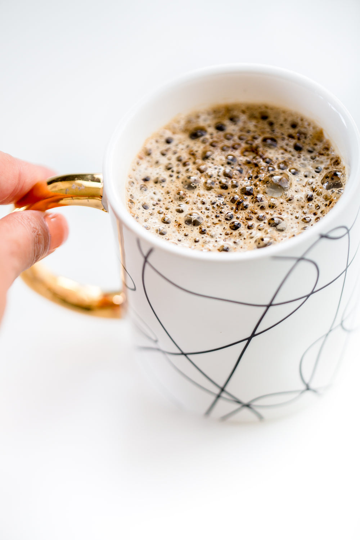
**Order the hot beverage and the gold mug handle at 60,284 by distance to the camera: which is closest?**
hot beverage

**Compare the depth of the spot at 83,147 and the spot at 169,451; which is closer to the camera?**
spot at 169,451

**Is the spot at 210,214 further back in the scene than the spot at 8,452? Reply YES or NO.**
NO.

**Judging from the image, how far is the gold mug handle at 60,284 from the hot beverage at 234,178 in cm? Number only.**
8.7

